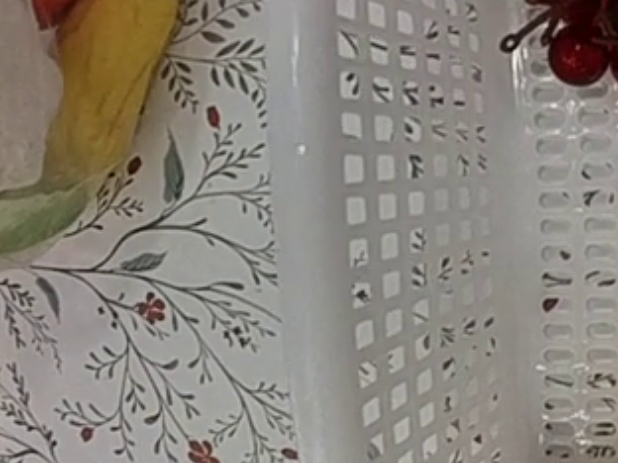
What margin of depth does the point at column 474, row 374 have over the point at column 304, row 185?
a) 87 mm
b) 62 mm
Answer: b
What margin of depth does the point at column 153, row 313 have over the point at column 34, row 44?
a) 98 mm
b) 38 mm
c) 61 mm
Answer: a
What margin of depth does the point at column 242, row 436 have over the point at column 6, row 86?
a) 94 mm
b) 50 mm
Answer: a
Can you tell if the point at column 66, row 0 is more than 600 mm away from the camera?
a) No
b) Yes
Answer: a
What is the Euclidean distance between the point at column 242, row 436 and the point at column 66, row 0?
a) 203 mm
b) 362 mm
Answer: a
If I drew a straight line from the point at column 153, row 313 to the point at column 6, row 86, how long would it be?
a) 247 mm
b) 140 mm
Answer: b
